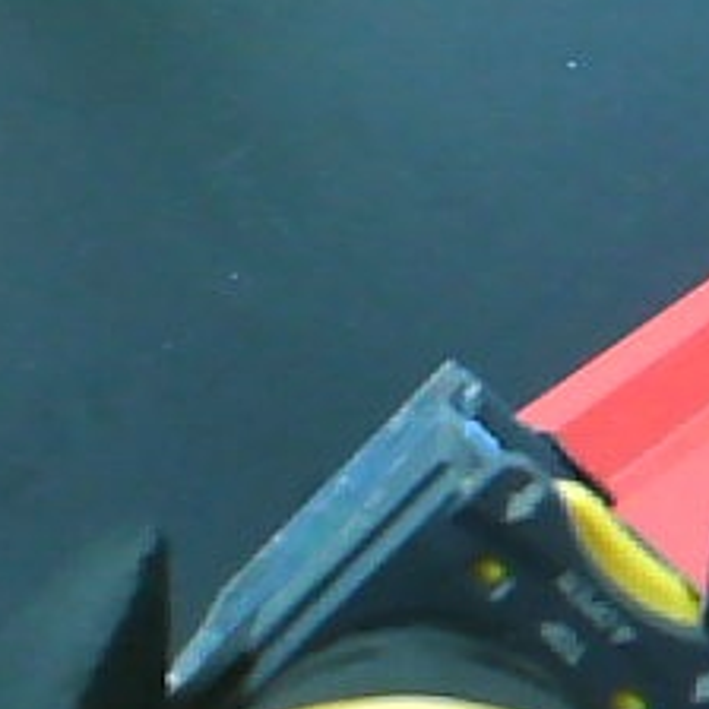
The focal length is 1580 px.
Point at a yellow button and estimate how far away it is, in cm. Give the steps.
Location: (647, 580)
Opposite edges: (560, 497), (694, 623)
Size in pixels = sqrt((694 - 560)^2 + (623 - 497)^2) = 184 px
Actual size ≈ 1.3 cm
Depth = focal length * actual size / size in pixels = 1580 * 1.3 / 184 = 11.2 cm
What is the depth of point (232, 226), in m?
0.655
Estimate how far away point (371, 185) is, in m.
0.662
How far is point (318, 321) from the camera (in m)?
0.603
